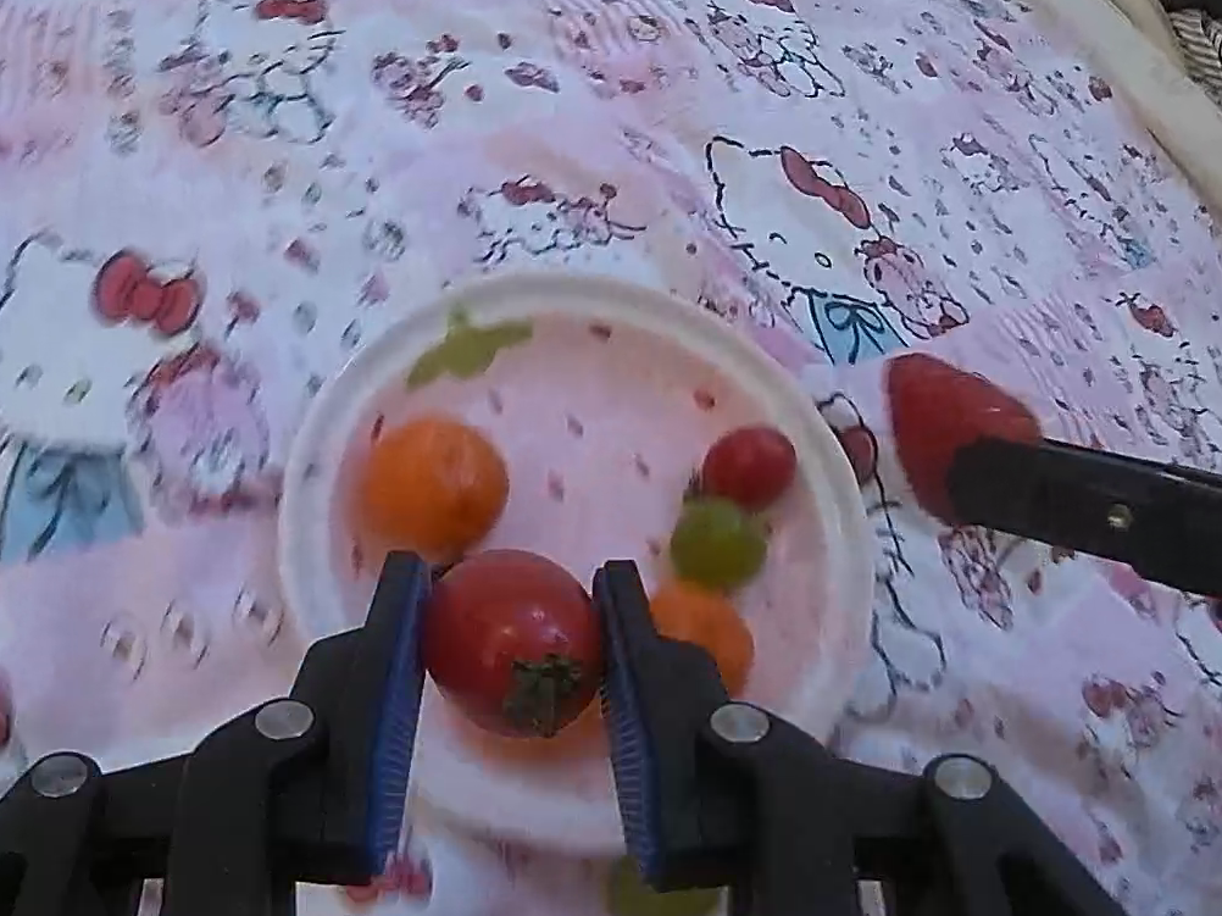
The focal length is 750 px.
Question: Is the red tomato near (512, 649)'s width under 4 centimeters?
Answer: Yes

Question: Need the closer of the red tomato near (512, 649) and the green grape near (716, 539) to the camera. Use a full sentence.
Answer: Depth-wise, of the red tomato near (512, 649) and the green grape near (716, 539), the nearer is the red tomato.

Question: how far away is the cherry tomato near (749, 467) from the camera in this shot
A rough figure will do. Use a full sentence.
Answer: The distance between the lens and the cherry tomato near (749, 467) is 25 centimeters.

